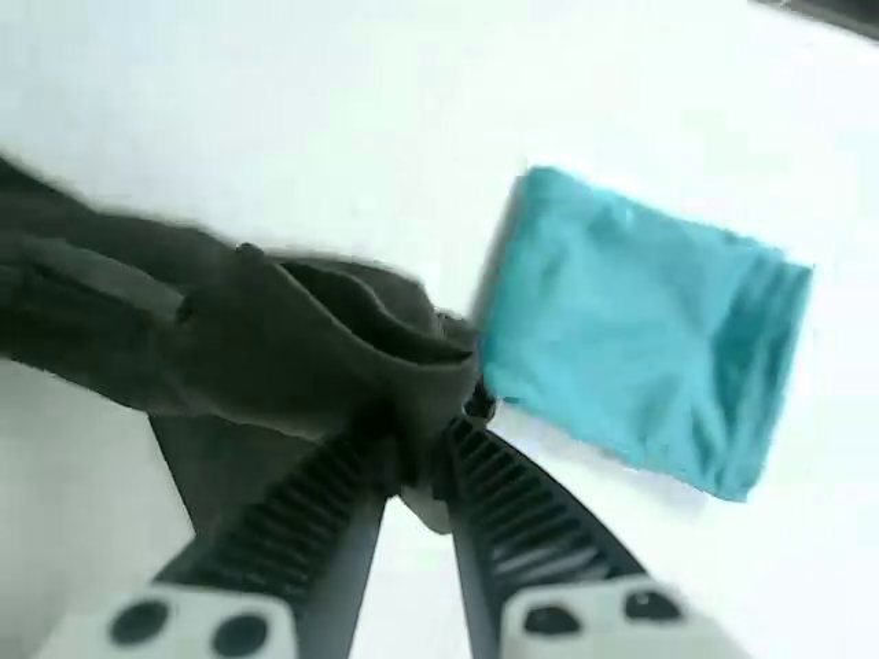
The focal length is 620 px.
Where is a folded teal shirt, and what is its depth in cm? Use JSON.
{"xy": [639, 330], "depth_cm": 32.9}
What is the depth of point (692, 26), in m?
0.40
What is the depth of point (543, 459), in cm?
32.5
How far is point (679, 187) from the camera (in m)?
0.37
